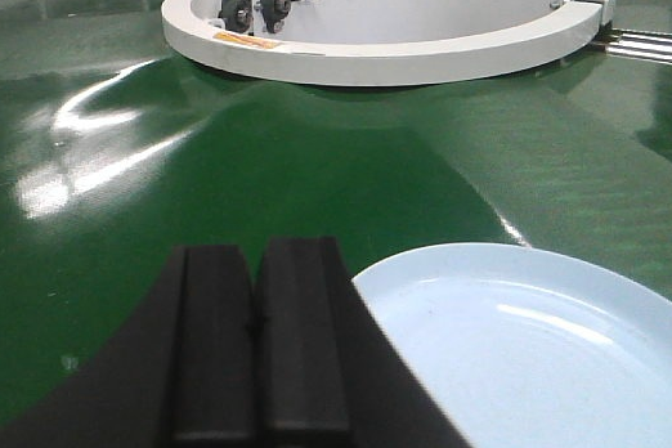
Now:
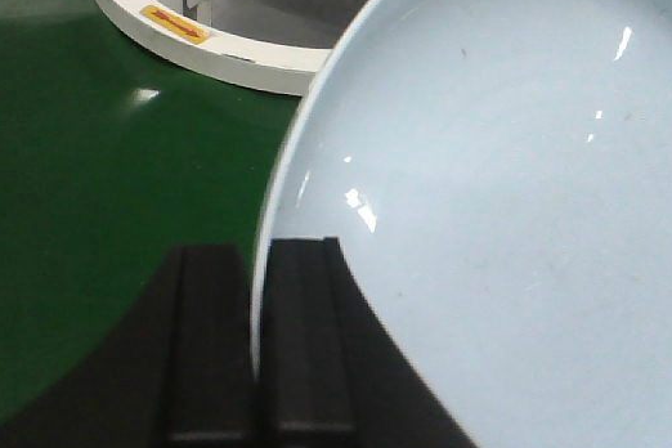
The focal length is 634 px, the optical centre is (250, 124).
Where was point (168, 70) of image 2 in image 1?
[242, 83]
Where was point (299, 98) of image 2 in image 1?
[373, 90]
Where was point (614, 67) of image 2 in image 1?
out of view
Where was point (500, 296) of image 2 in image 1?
out of view
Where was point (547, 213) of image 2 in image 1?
out of view
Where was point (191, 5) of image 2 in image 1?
hidden
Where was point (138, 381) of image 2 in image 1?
on the gripper
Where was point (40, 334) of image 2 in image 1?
[120, 250]
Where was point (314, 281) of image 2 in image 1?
on the gripper
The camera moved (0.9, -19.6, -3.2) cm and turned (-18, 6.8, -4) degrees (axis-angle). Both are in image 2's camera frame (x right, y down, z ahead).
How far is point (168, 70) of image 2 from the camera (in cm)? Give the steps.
Same point in image 1: (242, 83)
Lens distortion: small
Corrected for the turn = (242, 83) rotated by (18, -6.8, 4) degrees = (173, -133)
Parallax in y = -133 − 70 = -203 px
Pixels from centre = -133 − 124 = -257 px
Depth = (focal length × move down − pixels from centre × move ahead) / parallax = (634 × (-19.6) − (-257) × (-3.2)) / (-203) = (-12426.4 − 822.4) / (-203) = -13248.8 / (-203) = 65.3 cm
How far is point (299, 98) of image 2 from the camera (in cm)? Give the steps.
Same point in image 1: (373, 90)
Lens distortion: small
Corrected for the turn = (373, 90) rotated by (18, -6.8, 4) degrees = (311, -111)
Parallax in y = -111 − 98 = -209 px
Pixels from centre = -111 − 124 = -235 px
Depth = (focal length × move down − pixels from centre × move ahead) / parallax = (634 × (-19.6) − (-235) × (-3.2)) / (-209) = (-12426.4 − 752) / (-209) = -13178.4 / (-209) = 63.1 cm
